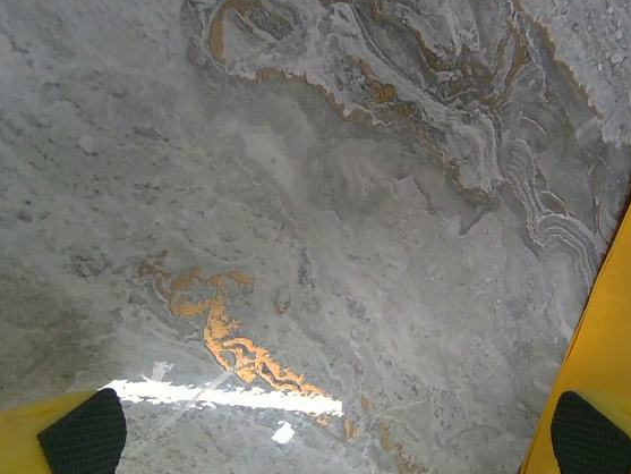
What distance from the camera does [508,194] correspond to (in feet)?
0.479

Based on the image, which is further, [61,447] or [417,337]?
[417,337]

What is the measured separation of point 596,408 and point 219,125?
3.77 inches

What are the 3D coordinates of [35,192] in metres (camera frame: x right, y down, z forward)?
(-0.057, -0.009, 0.092)

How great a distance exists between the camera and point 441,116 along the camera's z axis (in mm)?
129

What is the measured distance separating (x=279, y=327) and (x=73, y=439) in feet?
0.183

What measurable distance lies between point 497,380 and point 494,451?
33 mm

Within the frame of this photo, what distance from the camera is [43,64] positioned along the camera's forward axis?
8.9 centimetres

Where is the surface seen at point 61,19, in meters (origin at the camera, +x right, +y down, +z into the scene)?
(-0.049, -0.042, 0.088)

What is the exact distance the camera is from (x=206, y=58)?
0.100m

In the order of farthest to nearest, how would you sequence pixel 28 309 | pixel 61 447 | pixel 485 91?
pixel 485 91, pixel 28 309, pixel 61 447

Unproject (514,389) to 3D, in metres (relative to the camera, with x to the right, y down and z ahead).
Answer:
(0.078, 0.060, 0.170)

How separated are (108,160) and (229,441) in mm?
81

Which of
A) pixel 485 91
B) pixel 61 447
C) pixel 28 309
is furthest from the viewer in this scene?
pixel 485 91

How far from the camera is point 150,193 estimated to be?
101 millimetres

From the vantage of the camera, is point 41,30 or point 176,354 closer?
point 41,30

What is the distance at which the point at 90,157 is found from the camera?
0.095m

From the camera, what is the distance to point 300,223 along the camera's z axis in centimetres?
11.8

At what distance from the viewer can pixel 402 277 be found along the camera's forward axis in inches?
5.34

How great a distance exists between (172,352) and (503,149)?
11.6cm

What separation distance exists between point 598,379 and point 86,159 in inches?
8.44

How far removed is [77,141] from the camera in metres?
0.094
